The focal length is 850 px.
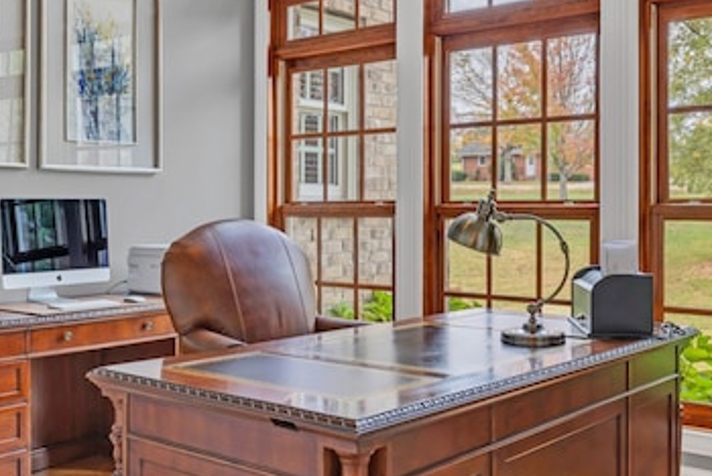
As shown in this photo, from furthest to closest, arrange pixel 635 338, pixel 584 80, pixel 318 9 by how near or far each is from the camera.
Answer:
pixel 318 9 > pixel 584 80 > pixel 635 338

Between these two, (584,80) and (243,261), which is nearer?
(243,261)

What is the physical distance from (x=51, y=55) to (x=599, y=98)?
2706mm

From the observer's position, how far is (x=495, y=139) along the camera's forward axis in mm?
4443

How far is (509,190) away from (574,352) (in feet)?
6.58

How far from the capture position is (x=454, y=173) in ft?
15.1

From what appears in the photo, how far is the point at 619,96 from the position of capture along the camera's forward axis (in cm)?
387

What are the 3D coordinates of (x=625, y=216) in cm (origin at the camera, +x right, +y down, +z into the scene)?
(123, -10, 387)

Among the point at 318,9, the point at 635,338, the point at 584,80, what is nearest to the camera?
the point at 635,338

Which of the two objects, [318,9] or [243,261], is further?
[318,9]

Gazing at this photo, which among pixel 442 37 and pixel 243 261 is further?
pixel 442 37

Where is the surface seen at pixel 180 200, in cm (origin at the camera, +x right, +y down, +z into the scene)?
(-102, -22, 497)

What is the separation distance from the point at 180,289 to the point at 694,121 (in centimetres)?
237

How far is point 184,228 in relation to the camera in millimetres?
4981

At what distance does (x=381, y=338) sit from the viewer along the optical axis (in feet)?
9.04

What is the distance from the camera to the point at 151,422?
2178mm

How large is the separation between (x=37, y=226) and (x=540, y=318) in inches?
93.1

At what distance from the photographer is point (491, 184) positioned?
447cm

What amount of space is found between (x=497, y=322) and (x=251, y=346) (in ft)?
3.17

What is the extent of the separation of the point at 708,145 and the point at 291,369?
95.0 inches

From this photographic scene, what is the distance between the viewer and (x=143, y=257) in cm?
437

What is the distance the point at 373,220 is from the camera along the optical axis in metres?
4.97

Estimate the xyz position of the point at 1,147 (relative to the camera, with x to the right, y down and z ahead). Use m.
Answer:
(-1.70, -0.44, 4.10)
